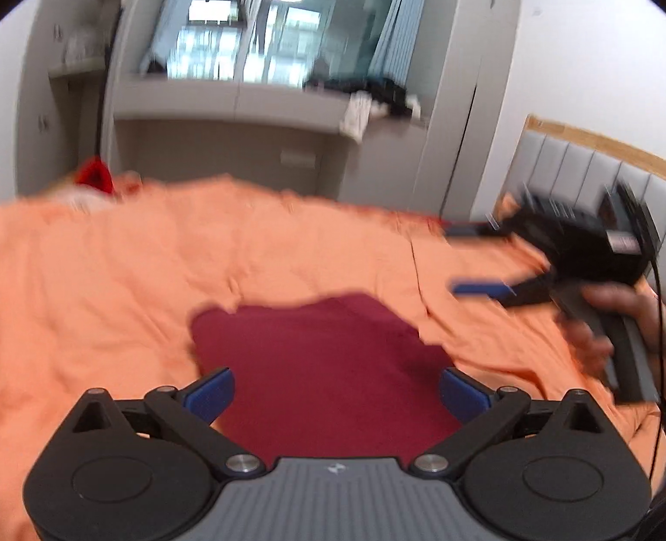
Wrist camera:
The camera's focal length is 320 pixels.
how much farther the surface at (442,196) is than the surface at (149,538): 2.095 metres
the surface at (421,105) camera depth: 1.894 metres
the surface at (165,286) depth estimate: 0.425 metres
the surface at (450,493) or the surface at (410,65) farther away: The surface at (410,65)
